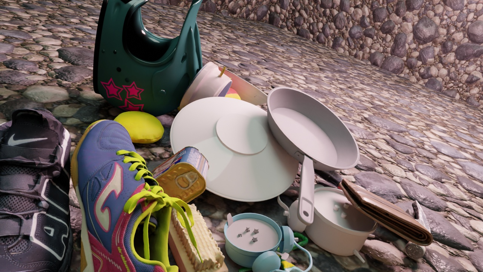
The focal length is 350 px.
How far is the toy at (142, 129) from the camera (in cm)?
65.9
